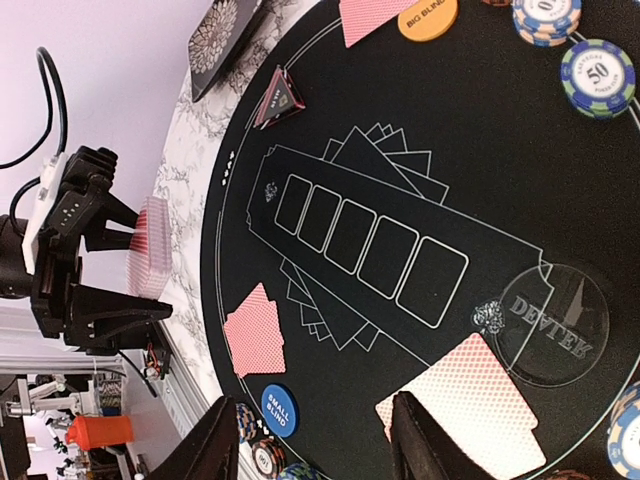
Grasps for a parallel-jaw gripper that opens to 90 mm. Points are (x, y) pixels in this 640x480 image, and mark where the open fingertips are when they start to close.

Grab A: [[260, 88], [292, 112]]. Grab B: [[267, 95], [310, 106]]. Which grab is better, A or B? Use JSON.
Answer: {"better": "B", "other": "finger_hits_object"}

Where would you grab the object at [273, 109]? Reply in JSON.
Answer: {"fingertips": [[260, 135], [289, 63]]}

